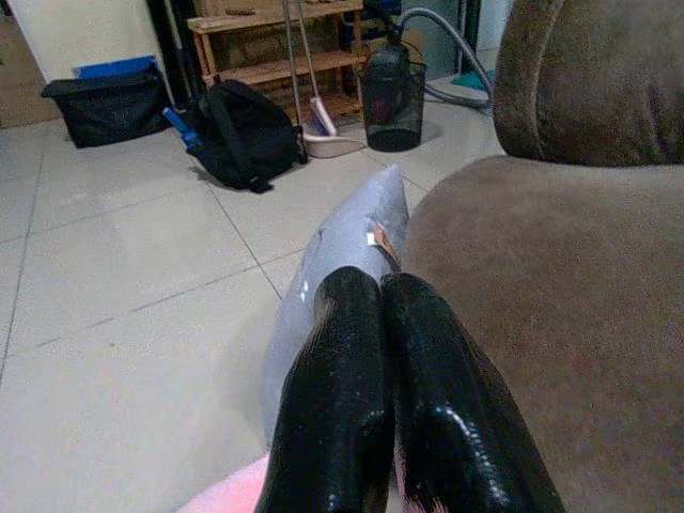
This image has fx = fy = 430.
Between the surface at (x=599, y=211) and the surface at (x=581, y=383), the lens is nearest to the surface at (x=581, y=383).
Relative to the surface at (x=641, y=406), the surface at (x=426, y=206) is further back by 285 mm.
The surface at (x=253, y=306) sits 886 mm from the camera.
